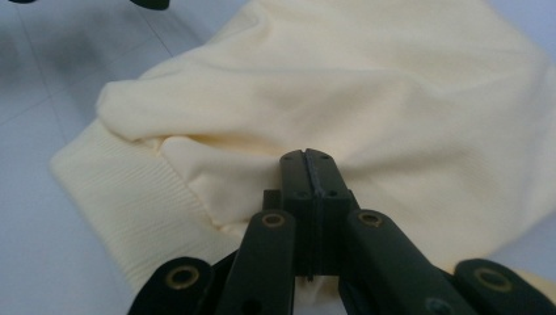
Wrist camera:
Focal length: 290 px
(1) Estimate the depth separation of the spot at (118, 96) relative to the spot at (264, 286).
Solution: The difference in camera distance, the spot at (118, 96) minus the spot at (264, 286), is 86 mm.
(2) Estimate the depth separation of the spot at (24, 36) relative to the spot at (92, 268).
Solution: The difference in camera distance, the spot at (24, 36) minus the spot at (92, 268), is 101 mm.
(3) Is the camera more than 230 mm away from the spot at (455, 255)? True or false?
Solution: false
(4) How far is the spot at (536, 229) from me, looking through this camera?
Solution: Along the camera's viewing axis, the spot at (536, 229) is 111 mm out.
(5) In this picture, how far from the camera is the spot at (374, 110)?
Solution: The spot at (374, 110) lies at roughly 134 mm from the camera.
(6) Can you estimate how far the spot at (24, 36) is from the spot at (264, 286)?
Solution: A string stretched from the spot at (264, 286) to the spot at (24, 36) would measure 328 mm.
